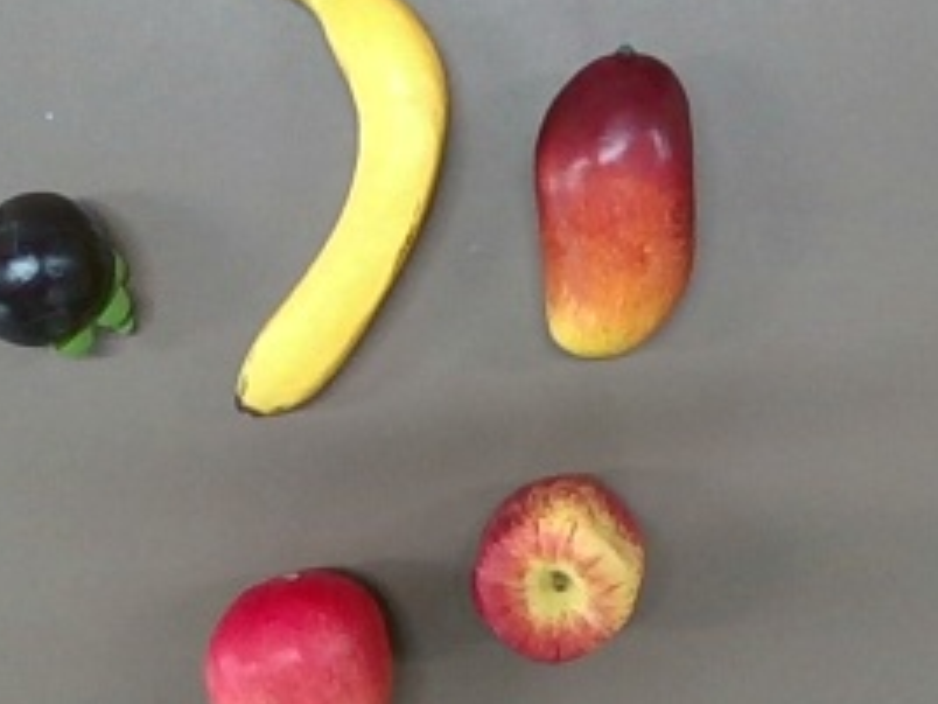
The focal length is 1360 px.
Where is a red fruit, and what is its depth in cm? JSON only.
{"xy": [299, 649], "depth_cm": 54.0}
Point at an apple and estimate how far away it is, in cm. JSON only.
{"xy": [561, 541], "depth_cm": 53.7}
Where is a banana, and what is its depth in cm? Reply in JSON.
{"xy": [383, 50], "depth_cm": 53.4}
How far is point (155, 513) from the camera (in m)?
0.59
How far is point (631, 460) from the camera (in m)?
0.59
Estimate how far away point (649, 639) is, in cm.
59.7
